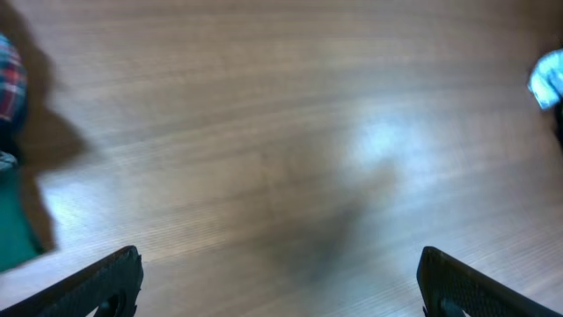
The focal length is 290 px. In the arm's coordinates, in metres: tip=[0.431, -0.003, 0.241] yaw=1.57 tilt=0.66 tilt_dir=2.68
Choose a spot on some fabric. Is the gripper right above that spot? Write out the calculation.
Fabric: at (12, 70)
Where the gripper would land: (209, 212)
Error right in the picture: about -0.178 m
Error up in the picture: about 0.126 m
Picture right, in the arm's axes = (cos(yaw), sin(yaw)) = (cos(1.57), sin(1.57)) = (0.001, 1.000)
Picture up, in the arm's axes = (-sin(yaw), cos(yaw)) = (-1.000, 0.001)
Move = error right * picture right + error up * picture up = -0.178 * (0.001, 1.000) + 0.126 * (-1.000, 0.001) = (-0.126, -0.178) m
Target = tip + move = (0.431, -0.003) + (-0.126, -0.178) = (0.305, -0.181) m
Distance to move = sqrt((-0.126)^2 + (-0.178)^2) = 0.218 m
Lined up (within 0.02 m)? 0.218 >= 0.02, so no
